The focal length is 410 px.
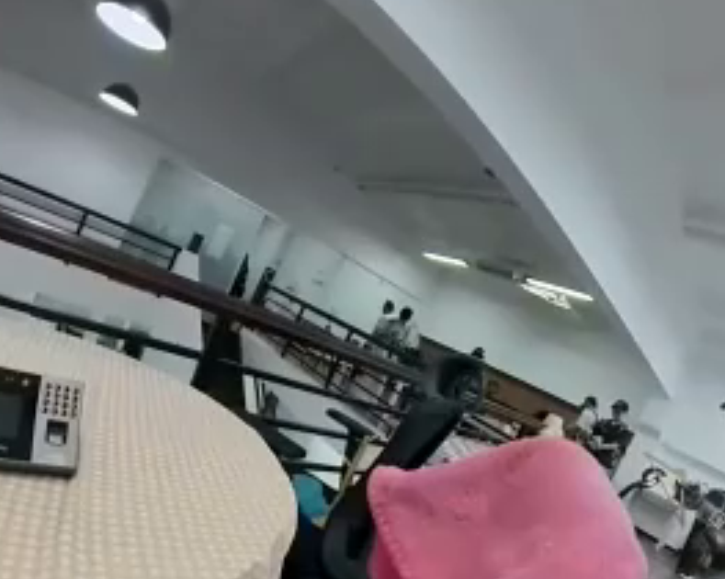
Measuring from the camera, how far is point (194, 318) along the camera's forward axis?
608.6 cm

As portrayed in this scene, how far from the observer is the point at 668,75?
2803mm

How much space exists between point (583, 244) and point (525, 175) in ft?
3.044

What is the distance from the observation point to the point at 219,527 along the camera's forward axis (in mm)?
610

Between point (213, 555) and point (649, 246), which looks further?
point (649, 246)

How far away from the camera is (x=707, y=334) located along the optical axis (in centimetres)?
531.7

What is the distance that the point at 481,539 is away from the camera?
117mm

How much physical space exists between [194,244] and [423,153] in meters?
4.432

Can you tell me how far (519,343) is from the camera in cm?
756.6

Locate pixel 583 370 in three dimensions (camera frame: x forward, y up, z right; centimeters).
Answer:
(654.9, -131.5, 387.4)

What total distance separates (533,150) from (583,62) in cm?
89.8

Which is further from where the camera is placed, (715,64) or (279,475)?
(715,64)

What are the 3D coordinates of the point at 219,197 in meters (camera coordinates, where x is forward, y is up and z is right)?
(8.258, 1.771, -2.695)

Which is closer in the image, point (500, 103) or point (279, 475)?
point (279, 475)

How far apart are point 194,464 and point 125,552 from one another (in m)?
0.313

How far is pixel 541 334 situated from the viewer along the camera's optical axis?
732.6cm

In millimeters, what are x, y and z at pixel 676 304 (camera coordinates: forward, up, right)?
(4714, 28, 4254)

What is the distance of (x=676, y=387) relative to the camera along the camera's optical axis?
5321 millimetres

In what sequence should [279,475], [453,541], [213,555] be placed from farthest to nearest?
[279,475] > [213,555] > [453,541]

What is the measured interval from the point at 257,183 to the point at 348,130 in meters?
2.037

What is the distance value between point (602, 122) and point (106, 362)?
11.030ft

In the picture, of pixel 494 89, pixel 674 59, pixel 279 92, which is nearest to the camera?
pixel 494 89

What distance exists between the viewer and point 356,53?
17.078ft
